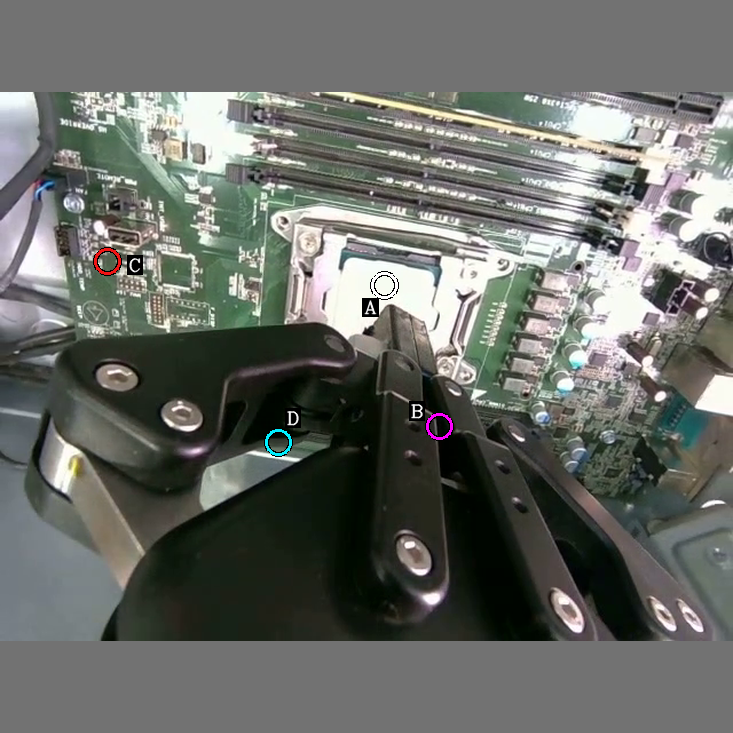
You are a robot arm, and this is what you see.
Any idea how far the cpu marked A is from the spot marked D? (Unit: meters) ~0.103 m
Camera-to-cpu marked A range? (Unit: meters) ~0.193 m
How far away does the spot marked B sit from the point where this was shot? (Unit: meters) ~0.110 m
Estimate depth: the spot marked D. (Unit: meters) ~0.109 m
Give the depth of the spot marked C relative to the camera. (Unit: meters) ~0.202 m
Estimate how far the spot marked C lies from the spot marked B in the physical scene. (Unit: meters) ~0.174 m
